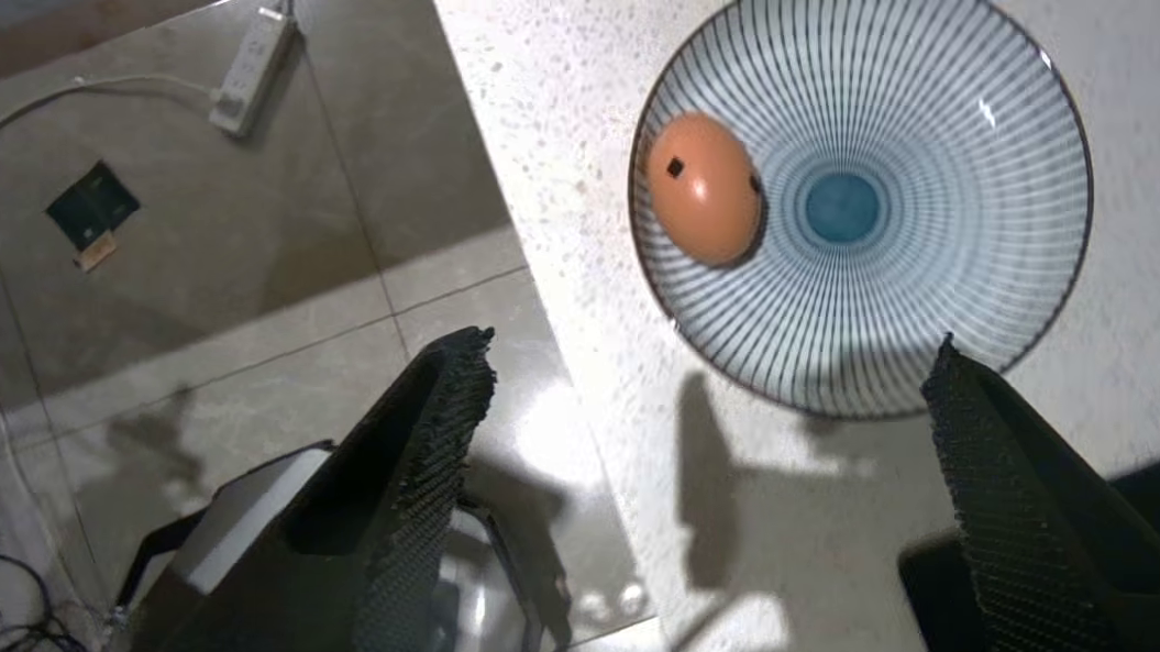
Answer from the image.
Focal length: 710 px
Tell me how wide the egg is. Roughly 4.0 centimetres.
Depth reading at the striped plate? Roughly 28.5 centimetres.
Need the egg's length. Roughly 5.9 centimetres.
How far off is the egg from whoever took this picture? Roughly 26.1 centimetres.
